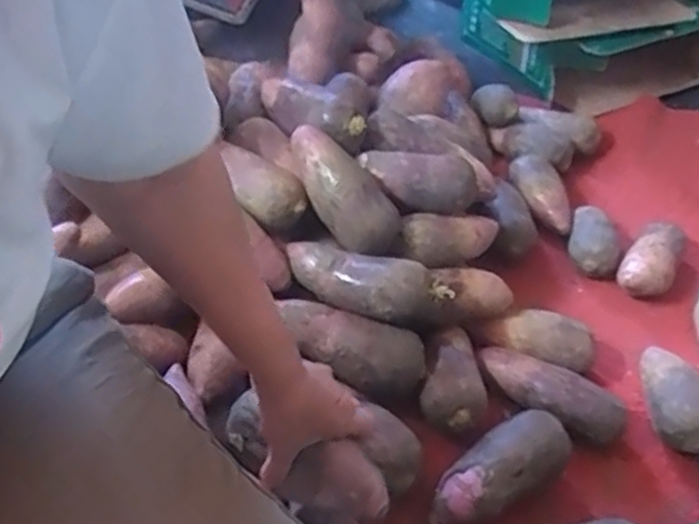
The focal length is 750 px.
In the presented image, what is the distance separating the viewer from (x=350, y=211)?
2.645ft

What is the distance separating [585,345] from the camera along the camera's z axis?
872mm

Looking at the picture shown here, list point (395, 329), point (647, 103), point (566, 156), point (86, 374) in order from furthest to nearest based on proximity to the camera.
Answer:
point (647, 103)
point (566, 156)
point (395, 329)
point (86, 374)

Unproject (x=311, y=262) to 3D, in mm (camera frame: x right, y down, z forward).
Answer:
(-41, 1, 798)

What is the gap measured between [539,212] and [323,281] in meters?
0.401

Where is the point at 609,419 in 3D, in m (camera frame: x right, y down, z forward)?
(0.278, 0.169, 0.799)

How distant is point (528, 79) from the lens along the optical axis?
1.298 metres

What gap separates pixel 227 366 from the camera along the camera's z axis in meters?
0.756

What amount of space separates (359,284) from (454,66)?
0.575 m

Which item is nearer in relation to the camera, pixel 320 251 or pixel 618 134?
pixel 320 251

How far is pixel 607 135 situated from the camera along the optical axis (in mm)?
1203

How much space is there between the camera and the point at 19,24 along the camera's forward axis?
0.253m

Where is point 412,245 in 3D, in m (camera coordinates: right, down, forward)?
(0.070, -0.019, 0.832)

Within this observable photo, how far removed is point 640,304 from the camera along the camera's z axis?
979mm

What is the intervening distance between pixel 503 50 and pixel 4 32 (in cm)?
119.7

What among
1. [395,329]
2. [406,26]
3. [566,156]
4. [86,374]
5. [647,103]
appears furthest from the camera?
[406,26]

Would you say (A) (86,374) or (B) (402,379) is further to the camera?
(B) (402,379)

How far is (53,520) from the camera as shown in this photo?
0.333 m

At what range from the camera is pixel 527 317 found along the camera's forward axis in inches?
34.58

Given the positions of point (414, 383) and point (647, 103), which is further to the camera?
point (647, 103)

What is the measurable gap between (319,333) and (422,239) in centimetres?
15.7

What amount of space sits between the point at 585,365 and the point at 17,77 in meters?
0.747

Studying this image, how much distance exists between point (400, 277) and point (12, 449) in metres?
0.478
